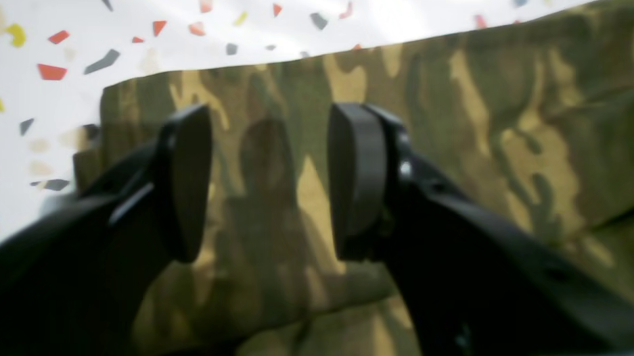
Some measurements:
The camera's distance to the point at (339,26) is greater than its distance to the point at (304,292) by 30 mm.
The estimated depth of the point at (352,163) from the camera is 91 mm.
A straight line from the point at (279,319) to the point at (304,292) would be 16 mm long.
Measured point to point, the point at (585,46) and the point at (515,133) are 59 mm apart.
